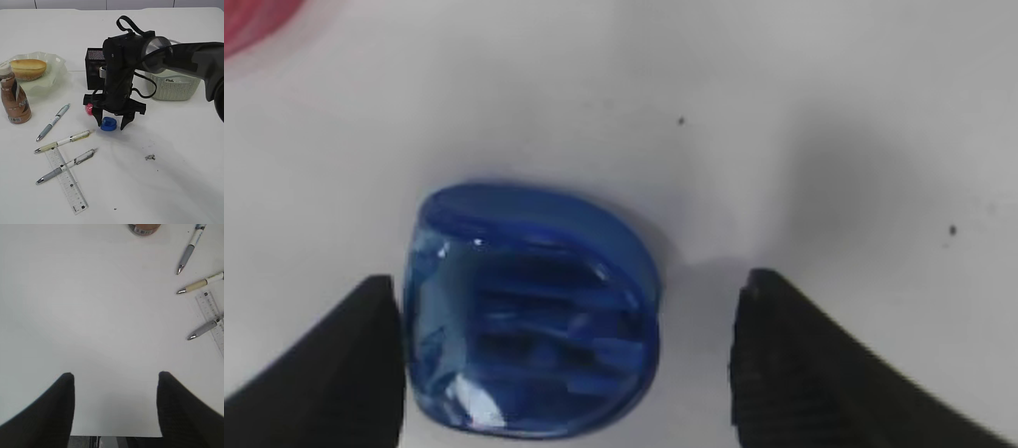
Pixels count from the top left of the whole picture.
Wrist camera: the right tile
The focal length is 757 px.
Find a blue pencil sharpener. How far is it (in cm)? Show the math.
Pixel: (532, 311)
Opposite edges: (528, 438), (535, 187)
Size in the image = √((535 − 528)² + (438 − 187)²) = 251 px
Actual size ≈ 3.9 cm
Depth = focal length × actual size / size in the image = 757 × 3.9 / 251 = 11.8 cm
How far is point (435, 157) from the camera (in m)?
0.126
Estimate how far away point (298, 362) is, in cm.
9.0
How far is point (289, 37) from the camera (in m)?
0.124
